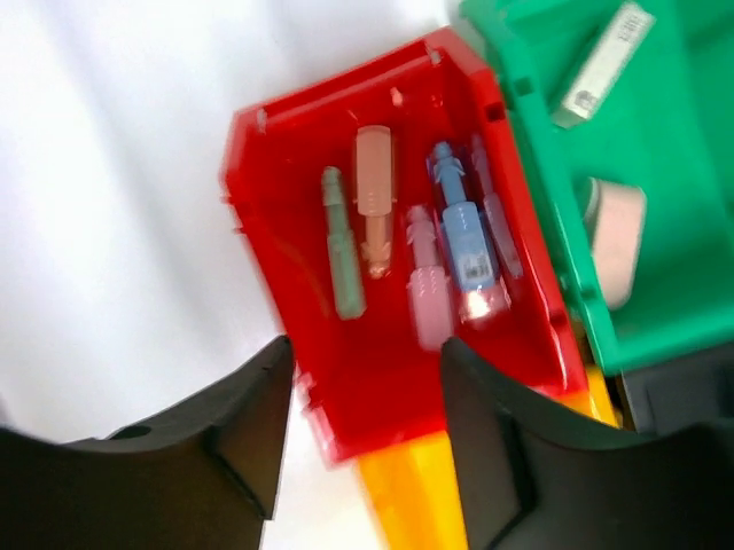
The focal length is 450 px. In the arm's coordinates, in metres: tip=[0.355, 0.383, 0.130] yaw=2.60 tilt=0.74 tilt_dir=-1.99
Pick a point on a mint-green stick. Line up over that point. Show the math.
Mint-green stick: at (341, 245)
Going straight down, the gripper lands at: (389, 292)
Error right in the picture ≈ -0.025 m
Error up in the picture ≈ 0.028 m
Picture right, in the arm's axes = (cos(yaw), sin(yaw)) = (cos(2.60), sin(2.60)) = (-0.857, 0.516)
Picture up, in the arm's axes = (-sin(yaw), cos(yaw)) = (-0.516, -0.857)
Move = error right × picture right + error up × picture up = -0.025 × (-0.857, 0.516) + 0.028 × (-0.516, -0.857) = (0.007, -0.037) m
New position = tip + move = (0.355, 0.383) + (0.007, -0.037) = (0.362, 0.346) m
Distance to move = √(0.007² + (-0.037)²) = 0.038 m
Lined up before the move (within 0.02 m)? 0.038 ≥ 0.02, so no
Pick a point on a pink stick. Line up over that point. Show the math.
Pink stick: at (427, 292)
Going straight down, the gripper lands at: (389, 292)
Error right in the picture ≈ 0.022 m
Error up in the picture ≈ 0.002 m
Picture right, in the arm's axes = (cos(yaw), sin(yaw)) = (cos(2.60), sin(2.60)) = (-0.857, 0.516)
Picture up, in the arm's axes = (-sin(yaw), cos(yaw)) = (-0.516, -0.857)
Move = error right × picture right + error up × picture up = 0.022 × (-0.857, 0.516) + 0.002 × (-0.516, -0.857) = (-0.020, 0.010) m
New position = tip + move = (0.355, 0.383) + (-0.020, 0.010) = (0.335, 0.393) m
Distance to move = √((-0.020)² + 0.010²) = 0.022 m
Lined up before the move (within 0.02 m)? 0.022 ≥ 0.02, so no
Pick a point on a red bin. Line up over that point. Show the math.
Red bin: at (379, 379)
Going straight down, the gripper lands at: (389, 292)
Error right in the picture ≈ -0.004 m
Error up in the picture ≈ -0.047 m
Picture right, in the arm's axes = (cos(yaw), sin(yaw)) = (cos(2.60), sin(2.60)) = (-0.857, 0.516)
Picture up, in the arm's axes = (-sin(yaw), cos(yaw)) = (-0.516, -0.857)
Move = error right × picture right + error up × picture up = -0.004 × (-0.857, 0.516) + (-0.047) × (-0.516, -0.857) = (0.028, 0.038) m
New position = tip + move = (0.355, 0.383) + (0.028, 0.038) = (0.383, 0.421) m
Distance to move = √(0.028² + 0.038²) = 0.047 m
Lined up before the move (within 0.02 m)? 0.047 ≥ 0.02, so no
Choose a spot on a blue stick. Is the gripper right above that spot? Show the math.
Blue stick: at (465, 241)
Going straight down, the gripper lands at: (389, 292)
Error right in the picture ≈ 0.042 m
Error up in the picture ≈ 0.031 m
Picture right, in the arm's axes = (cos(yaw), sin(yaw)) = (cos(2.60), sin(2.60)) = (-0.857, 0.516)
Picture up, in the arm's axes = (-sin(yaw), cos(yaw)) = (-0.516, -0.857)
Move = error right × picture right + error up × picture up = 0.042 × (-0.857, 0.516) + 0.031 × (-0.516, -0.857) = (-0.052, -0.005) m
New position = tip + move = (0.355, 0.383) + (-0.052, -0.005) = (0.303, 0.378) m
Distance to move = √((-0.052)² + (-0.005)²) = 0.052 m
Lined up (within 0.02 m)? 0.052 ≥ 0.02, so no
